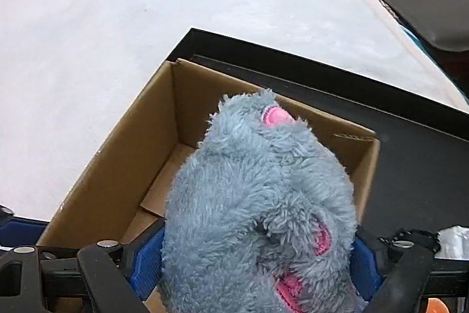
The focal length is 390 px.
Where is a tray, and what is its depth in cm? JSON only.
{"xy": [454, 164], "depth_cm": 35.2}
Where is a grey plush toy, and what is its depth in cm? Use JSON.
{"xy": [262, 221], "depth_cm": 10.2}
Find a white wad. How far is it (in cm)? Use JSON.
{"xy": [459, 239], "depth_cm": 26.1}
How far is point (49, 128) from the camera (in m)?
0.340
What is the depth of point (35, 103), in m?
0.357
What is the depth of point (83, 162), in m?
0.320
